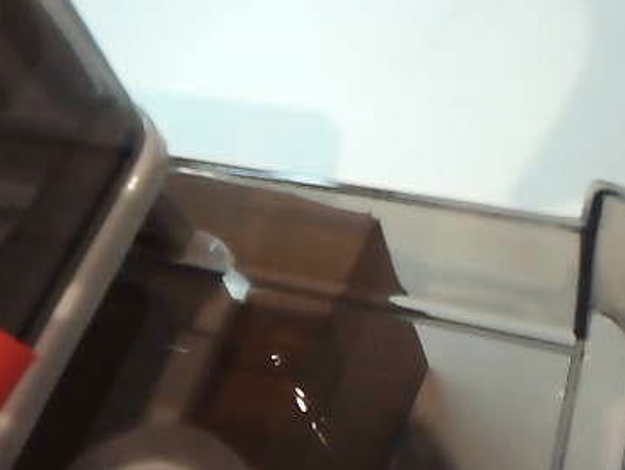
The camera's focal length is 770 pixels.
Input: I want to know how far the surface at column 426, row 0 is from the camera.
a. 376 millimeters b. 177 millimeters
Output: a.
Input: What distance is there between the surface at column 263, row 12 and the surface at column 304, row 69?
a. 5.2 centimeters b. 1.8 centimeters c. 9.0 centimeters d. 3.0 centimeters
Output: a.
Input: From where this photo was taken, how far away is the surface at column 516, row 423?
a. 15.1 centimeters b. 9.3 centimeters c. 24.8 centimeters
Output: c.
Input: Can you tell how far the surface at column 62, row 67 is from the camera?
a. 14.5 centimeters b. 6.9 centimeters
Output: a.
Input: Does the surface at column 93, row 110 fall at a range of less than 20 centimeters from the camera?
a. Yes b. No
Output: a.
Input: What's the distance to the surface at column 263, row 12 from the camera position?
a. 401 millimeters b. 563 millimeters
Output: a.
